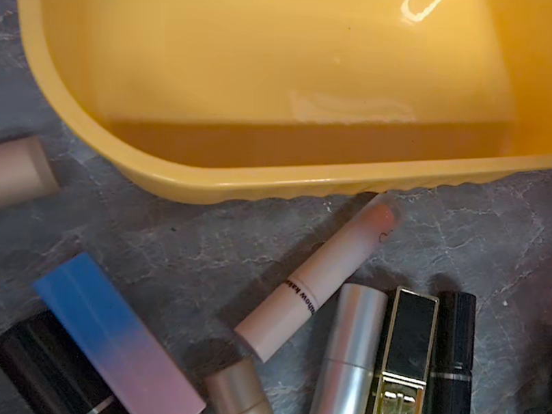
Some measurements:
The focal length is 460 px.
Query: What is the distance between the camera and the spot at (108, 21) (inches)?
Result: Somewhere near 9.0 inches.
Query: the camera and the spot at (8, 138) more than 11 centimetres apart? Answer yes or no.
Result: Yes
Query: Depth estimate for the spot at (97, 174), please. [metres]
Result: That's 0.217 metres.
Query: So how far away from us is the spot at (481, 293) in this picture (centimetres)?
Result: Looks like 23.7 centimetres.
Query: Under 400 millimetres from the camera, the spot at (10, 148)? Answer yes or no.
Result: Yes
